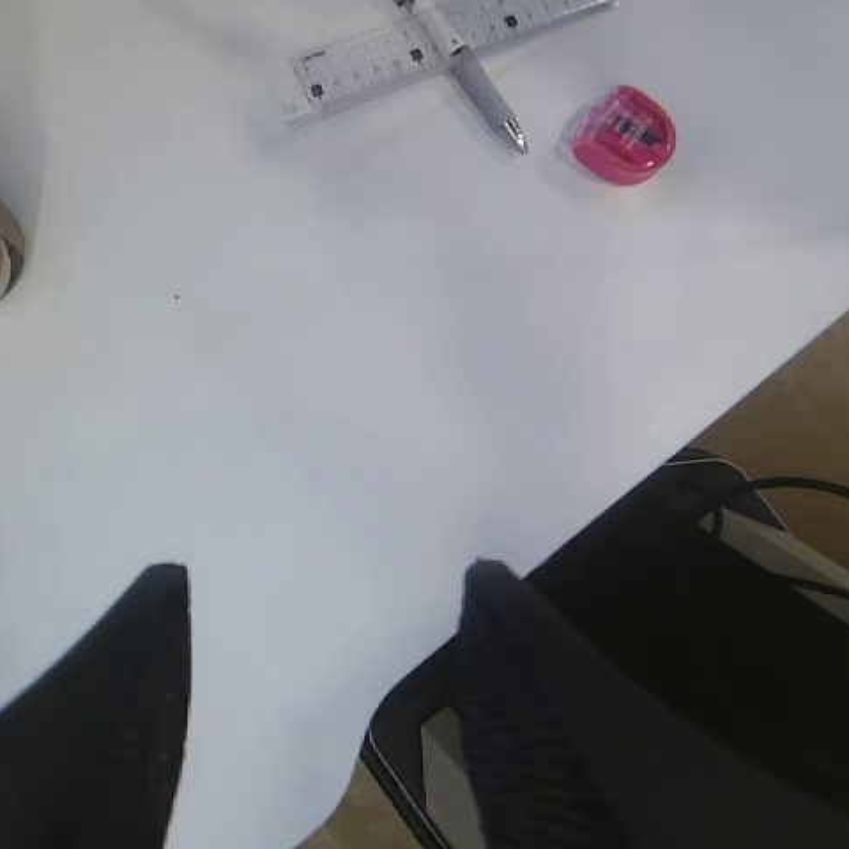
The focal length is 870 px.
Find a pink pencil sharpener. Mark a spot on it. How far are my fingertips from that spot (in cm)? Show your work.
Where the fingertips would meet: pixel (325, 625), depth ≈ 12.0 cm
Pink pencil sharpener: pixel (628, 137), depth ≈ 38.9 cm
Forward = object depth - fingertip depth = 38.9 - 12.0 = 26.9 cm
Right of the fingertips ≈ 14.0 cm
Down from the fingertips ≈ -14.7 cm
Distance = √(forward² + right² + down²) = √(26.9² + 14.0² + (-14.7)²) = 33.7 cm
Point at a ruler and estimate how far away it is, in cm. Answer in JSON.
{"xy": [340, 75], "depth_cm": 40.8}
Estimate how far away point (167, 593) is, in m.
0.106
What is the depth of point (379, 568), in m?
0.383
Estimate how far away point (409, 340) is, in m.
0.394
